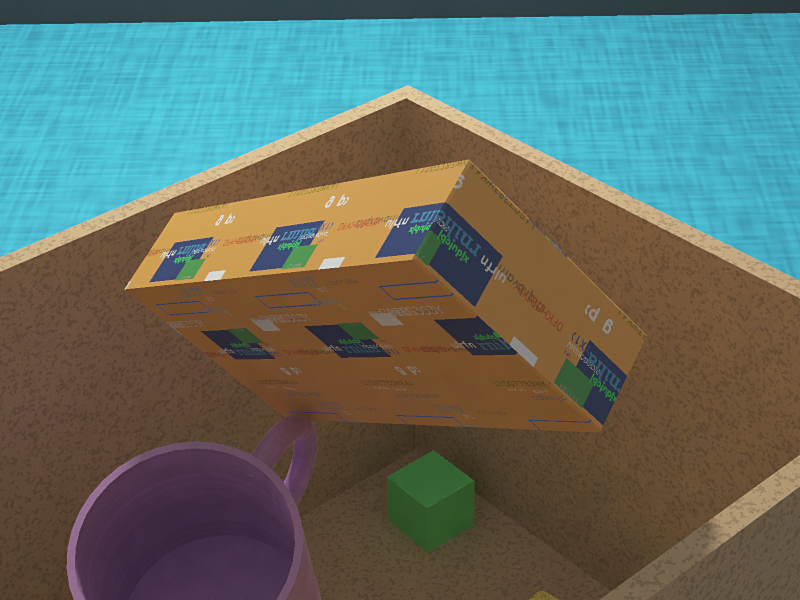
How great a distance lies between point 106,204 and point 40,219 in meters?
0.047

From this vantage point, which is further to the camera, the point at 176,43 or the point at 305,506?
the point at 176,43

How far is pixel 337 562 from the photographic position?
30.33 inches

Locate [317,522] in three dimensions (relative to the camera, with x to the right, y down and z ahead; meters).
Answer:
(-0.043, 0.116, 0.795)

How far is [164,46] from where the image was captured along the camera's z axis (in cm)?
128.0

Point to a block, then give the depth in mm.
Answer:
[430, 500], 760 mm

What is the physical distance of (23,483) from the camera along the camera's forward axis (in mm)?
659

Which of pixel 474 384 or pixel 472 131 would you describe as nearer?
pixel 474 384

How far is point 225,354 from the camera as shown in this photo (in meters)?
0.601

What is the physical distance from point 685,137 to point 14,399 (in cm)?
63.9

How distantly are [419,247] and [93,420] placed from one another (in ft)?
0.906

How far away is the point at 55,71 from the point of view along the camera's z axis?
49.06 inches

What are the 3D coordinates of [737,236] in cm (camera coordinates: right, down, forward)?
(22.6, -4.2, 101.6)

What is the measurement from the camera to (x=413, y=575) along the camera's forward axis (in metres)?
0.762

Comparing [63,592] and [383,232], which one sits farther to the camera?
[63,592]

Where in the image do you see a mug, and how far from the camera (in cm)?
(199, 524), 63.6 cm

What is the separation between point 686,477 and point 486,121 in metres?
0.536

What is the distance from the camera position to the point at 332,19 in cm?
131.4

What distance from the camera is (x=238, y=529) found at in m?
0.641
